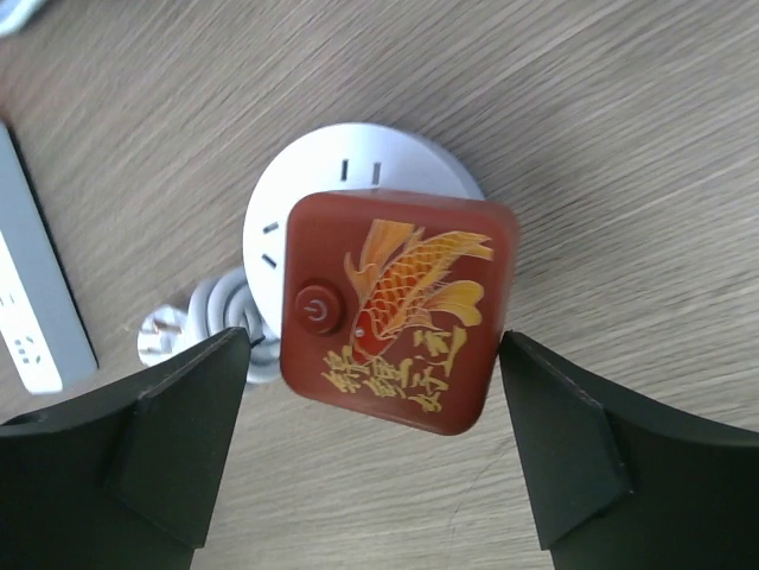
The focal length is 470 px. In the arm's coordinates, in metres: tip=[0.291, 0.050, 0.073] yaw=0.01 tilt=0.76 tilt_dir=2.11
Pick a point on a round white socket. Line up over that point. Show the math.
Round white socket: pixel (349, 154)
Spot straight below the gripper: (372, 340)
Gap right in the image ≈ -0.023 m
Gap up in the image ≈ 0.058 m
Image right, in the arm's axes = (cos(yaw), sin(yaw)) = (cos(0.01), sin(0.01)) = (1.000, 0.010)
Image up, in the arm's axes = (-sin(yaw), cos(yaw)) = (-0.010, 1.000)
Move = gap right × image right + gap up × image up = -0.023 × (1.000, 0.010) + 0.058 × (-0.010, 1.000) = (-0.024, 0.058) m
New position = tip + move = (0.291, 0.050) + (-0.024, 0.058) = (0.267, 0.108) m
Distance to move = √((-0.024)² + 0.058²) = 0.063 m
Lined up already (within 0.02 m)? 0.063 ≥ 0.02, so no
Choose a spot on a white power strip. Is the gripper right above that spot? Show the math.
White power strip: pixel (40, 325)
Spot straight below the gripper: (372, 340)
Gap right in the image ≈ -0.240 m
Gap up in the image ≈ -0.041 m (measured parallel to the ground, though from here the point appears above the landing spot)
Image right, in the arm's axes = (cos(yaw), sin(yaw)) = (cos(0.01), sin(0.01)) = (1.000, 0.010)
Image up, in the arm's axes = (-sin(yaw), cos(yaw)) = (-0.010, 1.000)
Move = gap right × image right + gap up × image up = -0.240 × (1.000, 0.010) + (-0.041) × (-0.010, 1.000) = (-0.240, -0.043) m
New position = tip + move = (0.291, 0.050) + (-0.240, -0.043) = (0.051, 0.007) m
Distance to move = √((-0.240)² + (-0.043)²) = 0.244 m
Lined up (within 0.02 m)? 0.244 ≥ 0.02, so no
